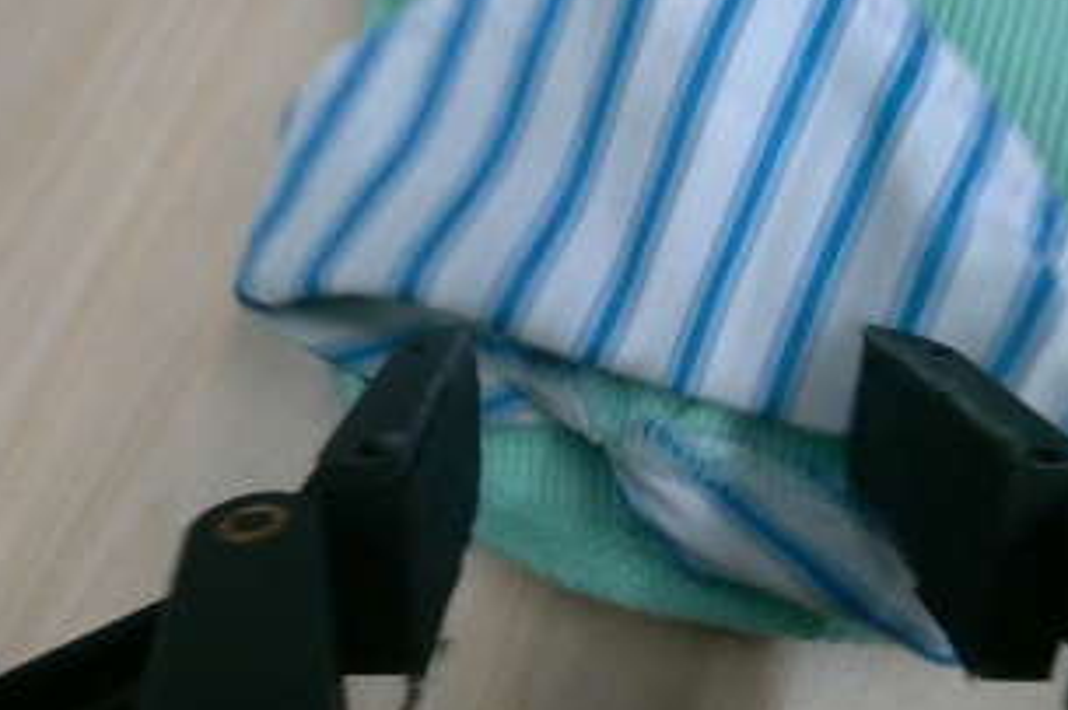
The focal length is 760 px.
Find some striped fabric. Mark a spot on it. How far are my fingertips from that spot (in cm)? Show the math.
Where the fingertips would meet: pixel (667, 386), depth: about 11.4 cm
Striped fabric: pixel (656, 159), depth: about 11.2 cm
Forward = object depth - fingertip depth = 11.2 - 11.4 = -0.2 cm
Right of the fingertips: about -0.2 cm
Down from the fingertips: about -3.3 cm
Straight-line distance = sqrt(forward^2 + right^2 + down^2) = sqrt((-0.2)^2 + (-0.2)^2 + (-3.3)^2) = 3.3 cm
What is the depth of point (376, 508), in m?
0.069
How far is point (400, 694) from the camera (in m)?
0.126
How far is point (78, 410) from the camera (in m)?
0.137
